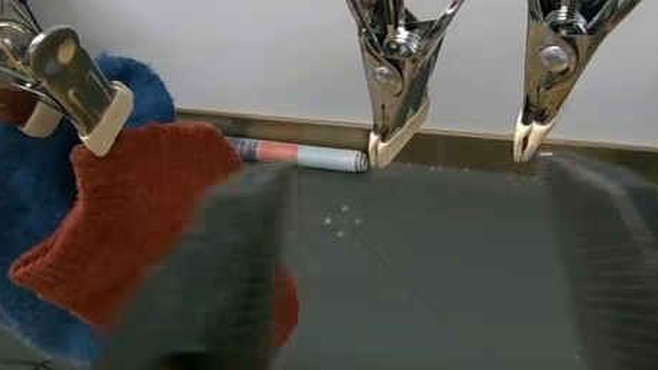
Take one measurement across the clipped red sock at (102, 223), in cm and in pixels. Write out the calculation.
True size ~ 7.5 cm
Opposite edges: (43, 297), (185, 123)
Size in the image = sqrt((185 - 43)**2 + (297 - 123)**2) = 225 px
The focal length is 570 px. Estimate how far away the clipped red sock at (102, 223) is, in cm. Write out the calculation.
Distance from the camera = focal length * true size / size in the image = 570 * 7.5 / 225 = 19.0 cm
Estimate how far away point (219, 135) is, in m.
0.219
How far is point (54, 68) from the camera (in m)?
0.159
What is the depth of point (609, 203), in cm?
8.1
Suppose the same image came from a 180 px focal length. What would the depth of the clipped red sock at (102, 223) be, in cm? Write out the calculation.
Distance from the camera = focal length * true size / size in the image = 180 * 7.5 / 225 = 6.0 cm
